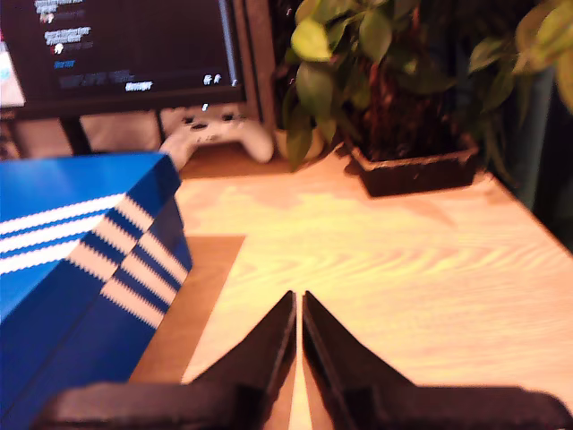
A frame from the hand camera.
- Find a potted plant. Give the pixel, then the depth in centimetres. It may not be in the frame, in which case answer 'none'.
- column 403, row 98, 46.7 cm
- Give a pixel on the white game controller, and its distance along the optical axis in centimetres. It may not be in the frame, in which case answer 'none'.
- column 215, row 134, 57.1 cm
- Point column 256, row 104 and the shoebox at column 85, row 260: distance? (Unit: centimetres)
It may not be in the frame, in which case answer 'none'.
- 37.5 cm.
